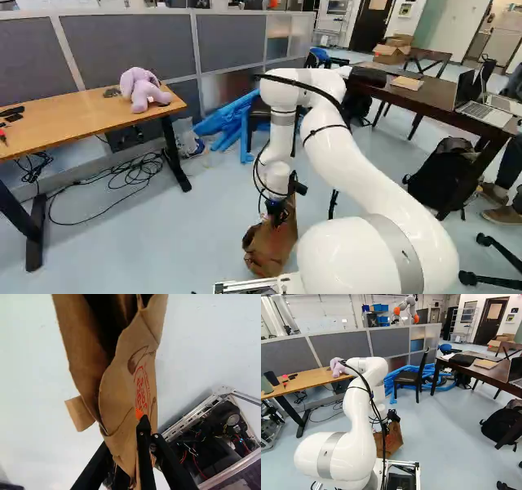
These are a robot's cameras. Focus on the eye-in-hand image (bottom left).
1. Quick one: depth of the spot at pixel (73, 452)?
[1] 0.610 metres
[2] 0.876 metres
1
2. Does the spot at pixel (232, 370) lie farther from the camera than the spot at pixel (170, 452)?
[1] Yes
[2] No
1
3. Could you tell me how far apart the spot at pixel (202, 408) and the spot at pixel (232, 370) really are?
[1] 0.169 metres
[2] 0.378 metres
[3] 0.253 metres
3
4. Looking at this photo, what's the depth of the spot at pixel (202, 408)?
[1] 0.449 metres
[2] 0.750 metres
1
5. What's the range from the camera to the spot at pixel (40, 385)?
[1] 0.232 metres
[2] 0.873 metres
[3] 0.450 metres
3
